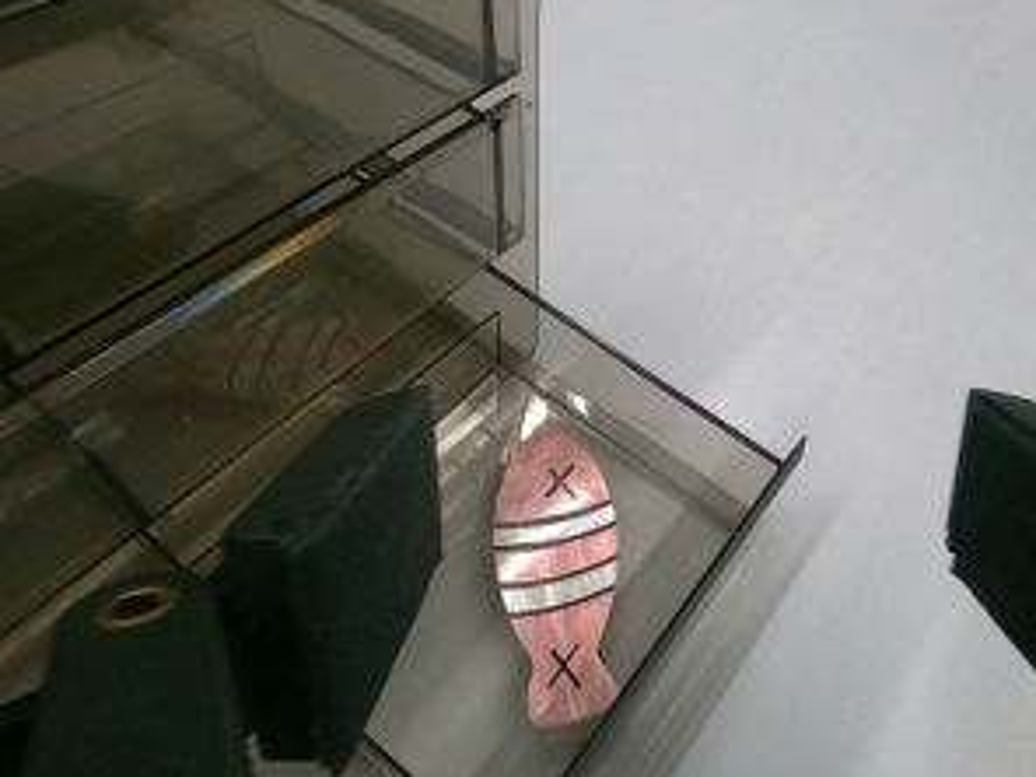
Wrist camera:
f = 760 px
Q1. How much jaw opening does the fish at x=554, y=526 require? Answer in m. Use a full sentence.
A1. To fit around the fish at x=554, y=526, the fingers should spread 0.021 m.

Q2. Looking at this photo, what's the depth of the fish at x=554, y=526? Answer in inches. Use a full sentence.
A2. The fish at x=554, y=526 sits 5.7 in from the camera.

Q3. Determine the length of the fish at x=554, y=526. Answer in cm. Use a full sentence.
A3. The estimate for the length of the fish at x=554, y=526 is 5.7 cm.

